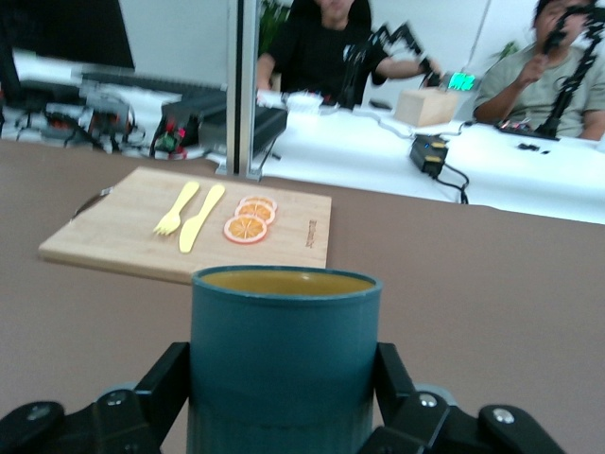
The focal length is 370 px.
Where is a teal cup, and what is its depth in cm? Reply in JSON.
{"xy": [285, 336], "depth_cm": 11.4}
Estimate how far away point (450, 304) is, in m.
0.435
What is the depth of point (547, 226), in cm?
64.3
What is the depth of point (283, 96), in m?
1.236
